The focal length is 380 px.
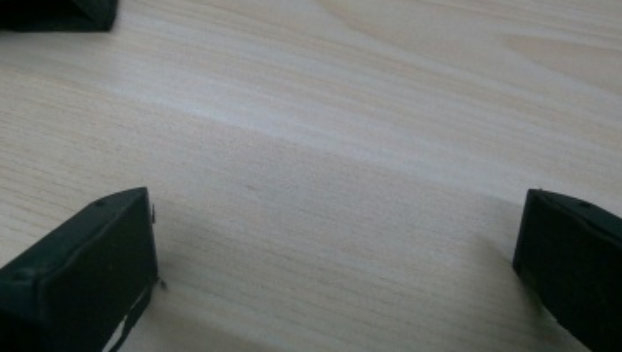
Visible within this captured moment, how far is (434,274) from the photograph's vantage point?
111 mm

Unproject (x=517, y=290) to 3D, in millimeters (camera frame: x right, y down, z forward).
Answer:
(59, 33, 110)

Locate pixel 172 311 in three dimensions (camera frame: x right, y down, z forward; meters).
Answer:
(-0.039, 0.038, 0.106)

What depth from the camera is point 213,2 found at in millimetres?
160

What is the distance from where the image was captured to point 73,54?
146 mm

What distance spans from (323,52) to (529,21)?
0.088 m

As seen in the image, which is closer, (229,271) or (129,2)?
(229,271)

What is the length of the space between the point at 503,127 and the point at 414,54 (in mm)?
43

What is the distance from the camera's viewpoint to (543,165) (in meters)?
0.128

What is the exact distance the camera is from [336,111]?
136 millimetres

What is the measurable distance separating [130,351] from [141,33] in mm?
119

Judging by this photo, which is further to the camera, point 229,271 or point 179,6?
point 179,6

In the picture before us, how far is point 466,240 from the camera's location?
4.57 inches

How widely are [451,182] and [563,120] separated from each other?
5.1 cm

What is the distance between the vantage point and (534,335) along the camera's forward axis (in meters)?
0.104

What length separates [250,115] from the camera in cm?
13.5

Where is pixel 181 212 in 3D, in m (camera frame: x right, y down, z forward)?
(-0.041, 0.012, 0.118)

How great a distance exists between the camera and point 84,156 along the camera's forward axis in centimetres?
12.6

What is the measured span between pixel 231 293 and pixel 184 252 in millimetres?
19

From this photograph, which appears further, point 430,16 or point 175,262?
point 430,16

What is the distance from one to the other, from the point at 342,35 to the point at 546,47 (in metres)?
0.082
